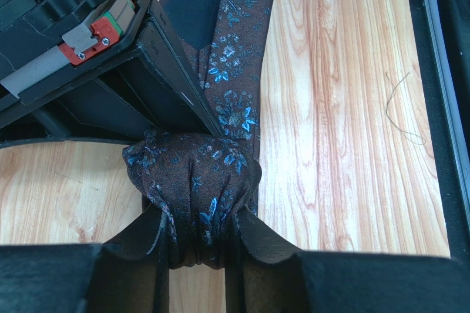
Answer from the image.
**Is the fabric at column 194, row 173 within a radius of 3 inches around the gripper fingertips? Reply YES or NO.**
YES

